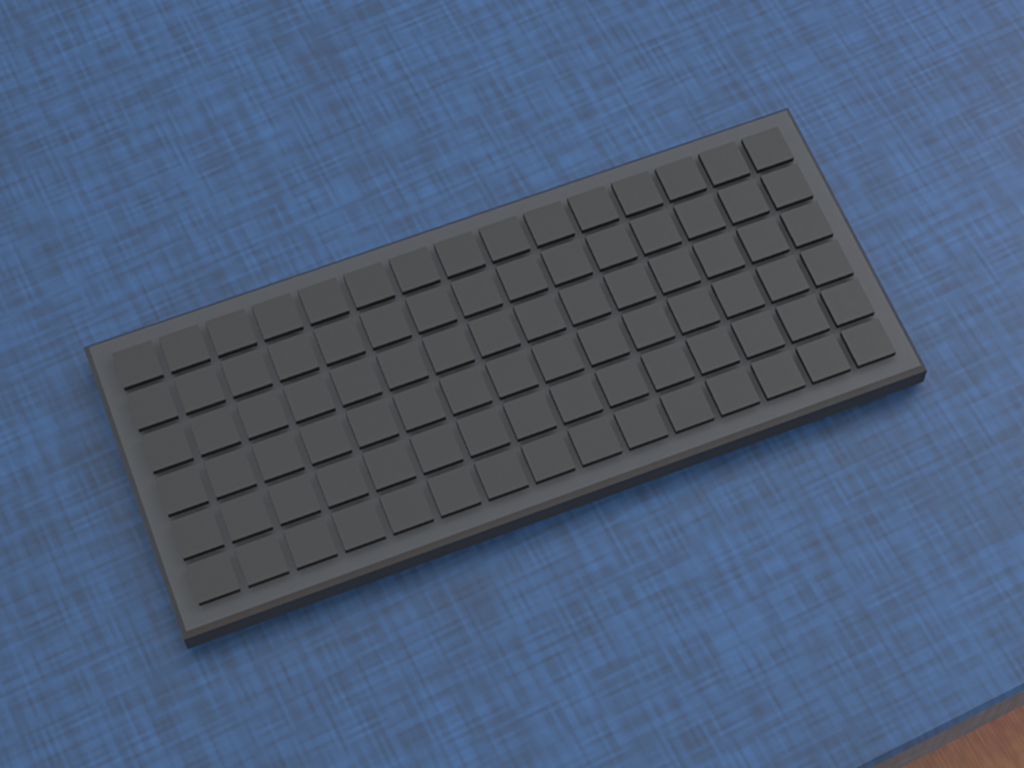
The depth of the surface at x=637, y=209 is 908 mm.
The camera is separated from the keyboard located at x=495, y=373 by 876 mm.
Along the camera's viewing axis, the surface at x=547, y=287 is 893 mm out.
In this image, the depth of the surface at x=282, y=163 is roughly 940 mm.
The Euclidean distance from the keyboard located at x=495, y=373 to the surface at x=367, y=272 measures 68 mm.
The distance between the lens and the surface at x=660, y=492 is 871 mm.
Seen from the camera, the surface at x=552, y=429 lies at a depth of 868 mm.
The distance separating the surface at x=547, y=287 and the surface at x=660, y=492 is roughly 93 mm.
